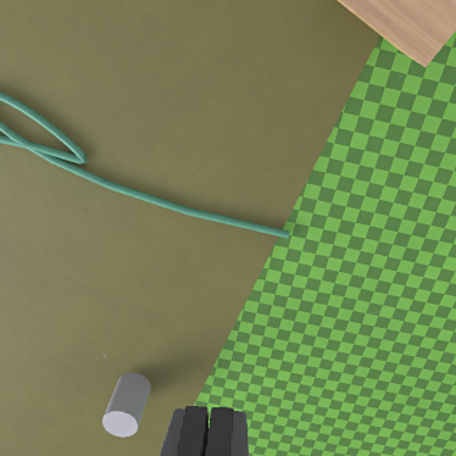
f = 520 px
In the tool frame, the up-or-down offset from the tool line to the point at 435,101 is 3.9cm up.
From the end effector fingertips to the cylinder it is 21.8cm.
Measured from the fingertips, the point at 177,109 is 18.5cm away.
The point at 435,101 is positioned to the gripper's right.
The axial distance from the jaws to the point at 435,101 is 17.7cm.
